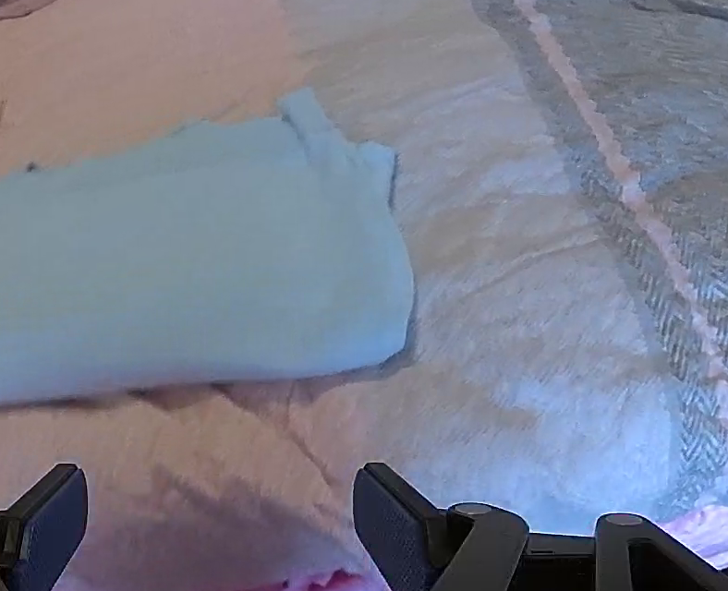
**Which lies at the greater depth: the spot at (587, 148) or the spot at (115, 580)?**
In terms of distance to the camera, between the spot at (587, 148) and the spot at (115, 580) the larger belongs to the spot at (587, 148).

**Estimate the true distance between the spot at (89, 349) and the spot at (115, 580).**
The distance from the spot at (89, 349) to the spot at (115, 580) is 6.7 in.

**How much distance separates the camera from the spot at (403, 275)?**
From the viewpoint of this photo, the spot at (403, 275) is 19.3 in away.

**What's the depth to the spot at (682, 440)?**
Relative to the camera, the spot at (682, 440) sits at a depth of 16.4 in.

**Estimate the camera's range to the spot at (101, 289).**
The depth of the spot at (101, 289) is 19.7 in.

